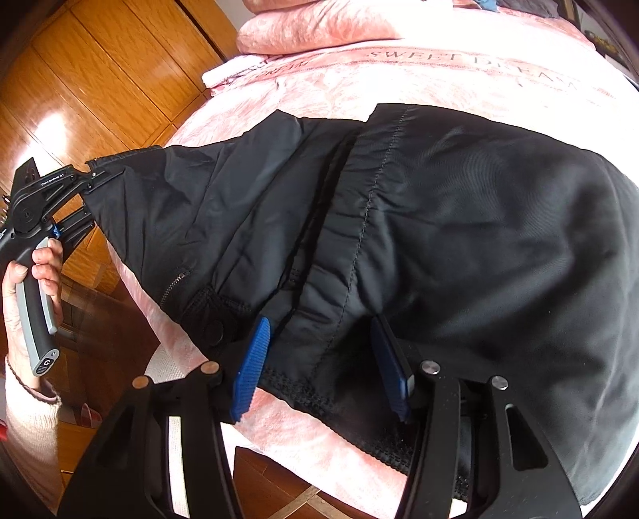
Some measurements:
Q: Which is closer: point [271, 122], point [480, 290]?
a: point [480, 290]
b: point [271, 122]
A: a: point [480, 290]
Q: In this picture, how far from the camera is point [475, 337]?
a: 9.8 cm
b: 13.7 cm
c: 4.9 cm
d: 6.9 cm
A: a: 9.8 cm
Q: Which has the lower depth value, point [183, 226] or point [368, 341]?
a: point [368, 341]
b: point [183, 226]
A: a: point [368, 341]
